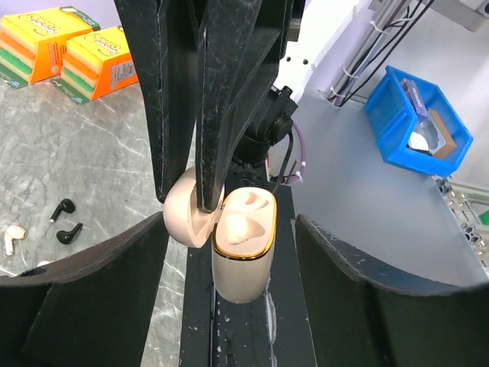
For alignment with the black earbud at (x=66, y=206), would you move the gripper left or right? left
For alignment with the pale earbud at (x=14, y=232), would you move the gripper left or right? left
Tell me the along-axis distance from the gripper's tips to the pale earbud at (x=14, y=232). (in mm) 79 millimeters
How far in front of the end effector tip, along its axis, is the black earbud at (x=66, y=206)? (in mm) 124 millimeters
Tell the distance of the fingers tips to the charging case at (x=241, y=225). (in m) 0.035 meters
